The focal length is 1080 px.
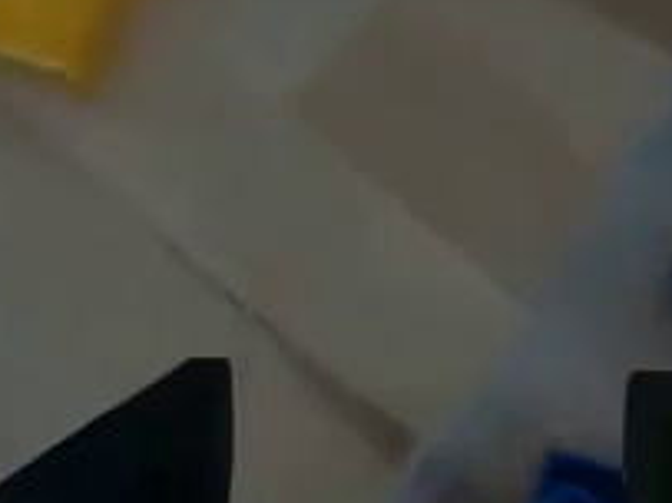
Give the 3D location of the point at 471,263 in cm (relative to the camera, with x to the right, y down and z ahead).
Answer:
(3.5, 0.3, 28.0)

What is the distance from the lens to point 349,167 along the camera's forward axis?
0.944ft

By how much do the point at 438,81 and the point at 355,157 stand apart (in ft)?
0.10

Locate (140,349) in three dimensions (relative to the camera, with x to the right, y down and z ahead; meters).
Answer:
(-0.052, 0.026, 0.286)

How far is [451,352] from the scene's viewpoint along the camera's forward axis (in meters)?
0.28

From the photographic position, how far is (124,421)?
8.9 cm

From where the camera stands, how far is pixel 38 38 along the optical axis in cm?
28.1

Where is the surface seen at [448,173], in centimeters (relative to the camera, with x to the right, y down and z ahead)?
(3.0, -2.1, 28.4)

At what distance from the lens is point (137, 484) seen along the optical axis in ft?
0.25

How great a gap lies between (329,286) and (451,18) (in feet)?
0.26

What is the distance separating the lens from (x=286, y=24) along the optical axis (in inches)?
11.66

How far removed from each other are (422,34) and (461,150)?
3.4 centimetres

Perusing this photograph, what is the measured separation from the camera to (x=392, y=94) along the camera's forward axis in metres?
0.29

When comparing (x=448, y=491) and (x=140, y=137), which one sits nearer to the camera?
(x=448, y=491)

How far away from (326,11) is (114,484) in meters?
0.23

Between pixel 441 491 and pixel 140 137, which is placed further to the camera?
pixel 140 137

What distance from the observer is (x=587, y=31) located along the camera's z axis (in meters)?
0.29

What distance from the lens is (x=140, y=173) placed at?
0.29 meters

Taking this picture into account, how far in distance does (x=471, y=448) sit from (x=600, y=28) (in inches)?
4.58

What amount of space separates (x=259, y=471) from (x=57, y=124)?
11.1cm
